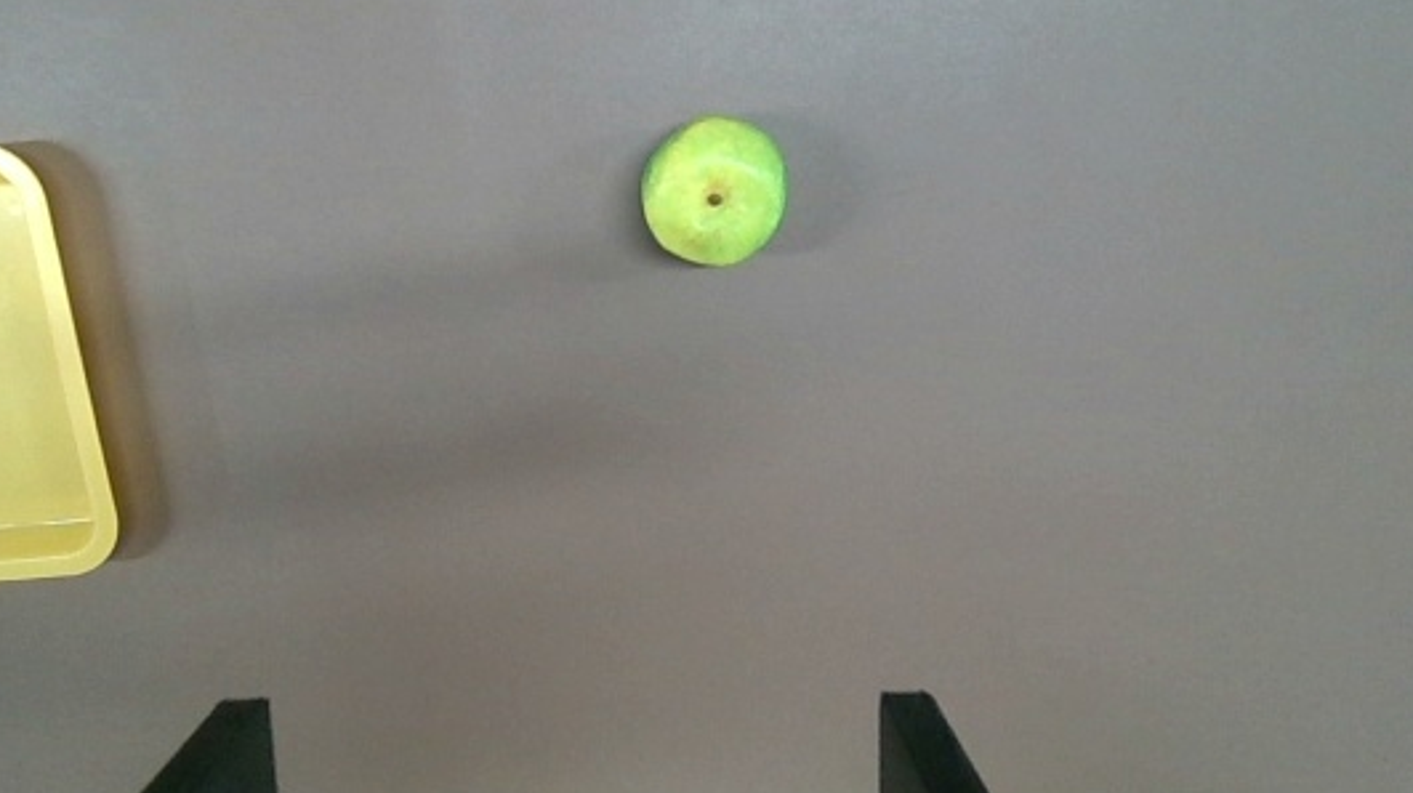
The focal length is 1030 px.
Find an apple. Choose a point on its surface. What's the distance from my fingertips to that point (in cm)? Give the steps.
Where the fingertips would meet: pixel (577, 714), depth ≈ 16.4 cm
Apple: pixel (711, 190), depth ≈ 52.3 cm
Forward = object depth - fingertip depth = 52.3 - 16.4 = 35.9 cm
Right of the fingertips ≈ 4.5 cm
Down from the fingertips ≈ -13.5 cm
Distance = √(forward² + right² + down²) = √(35.9² + 4.5² + (-13.5)²) = 38.6 cm
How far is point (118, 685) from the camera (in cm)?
67.7
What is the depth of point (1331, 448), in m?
0.610
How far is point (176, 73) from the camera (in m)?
0.587
